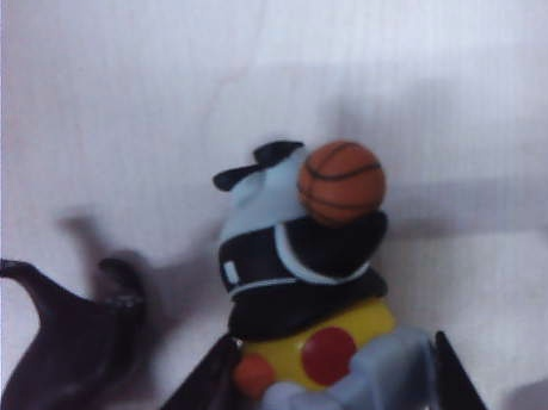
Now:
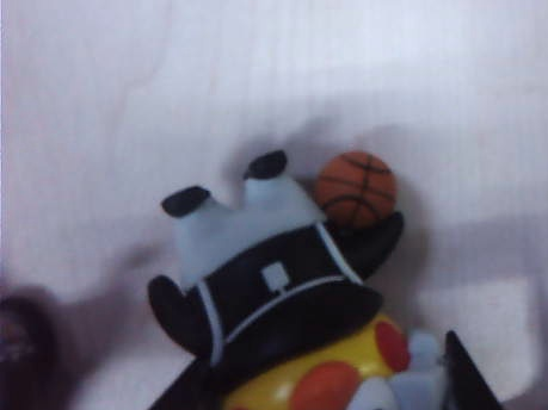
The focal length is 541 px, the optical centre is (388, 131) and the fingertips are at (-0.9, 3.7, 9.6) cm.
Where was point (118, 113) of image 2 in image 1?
[214, 99]
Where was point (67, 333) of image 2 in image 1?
[156, 294]
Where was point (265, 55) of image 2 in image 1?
[341, 50]
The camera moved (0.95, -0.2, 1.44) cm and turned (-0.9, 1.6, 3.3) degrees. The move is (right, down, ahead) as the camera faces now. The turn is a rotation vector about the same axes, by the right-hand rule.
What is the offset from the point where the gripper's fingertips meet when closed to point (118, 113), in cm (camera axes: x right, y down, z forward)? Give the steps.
Same point in image 1: (214, 99)
Lens distortion: small
With the camera's turn undone = (214, 99) rotated by (0.9, -1.6, -3.3) degrees = (195, 101)
Parallax in x = 195 - 118 = 77 px
Pixels from centre = 195 - 388 = -193 px
Depth = (focal length · move right - pixels from centre · move ahead) / parallax = (541 · 0.95 - (-193) · 1.44) / 77 = (513.95 - (-277.92)) / 77 = 791.87 / 77 = 10.3 cm
Right of the camera = (x - centre x) · depth / focal length = (118 - 388) · 10.3 / 541 = -5.1 cm
Down from the camera = (y - centre y) · depth / focal length = (113 - 131) · 10.3 / 541 = -0.3 cm
From the fingertips = (right, down, depth) - fingertips = (-5.1, -0.3, 10.3) - (-0.9, 3.7, 9.6) = (-4.2, -4.0, 0.7) cm
If I closed now, would that point be between the fingertips? no
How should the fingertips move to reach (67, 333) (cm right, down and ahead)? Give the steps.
Same point in image 1: (156, 294)
Lens distortion: small
With the camera's turn undone = (156, 294) rotated by (0.9, -1.6, -3.3) degrees = (149, 300)
Parallax in x = 149 - 67 = 82 px
Pixels from centre = 149 - 388 = -239 px
Depth = (focal length · move right - pixels from centre · move ahead) / parallax = (541 · 0.95 - (-239) · 1.44) / 82 = (513.95 - (-344.16)) / 82 = 858.11 / 82 = 10.5 cm
Right of the camera = (x - centre x) · depth / focal length = (67 - 388) · 10.5 / 541 = -6.2 cm
Down from the camera = (y - centre y) · depth / focal length = (333 - 131) · 10.5 / 541 = 3.9 cm
From the fingertips = (right, down, depth) - fingertips = (-6.2, 3.9, 10.5) - (-0.9, 3.7, 9.6) = (-5.3, 0.2, 0.9) cm
If I closed now, would that point be between the fingertips? no
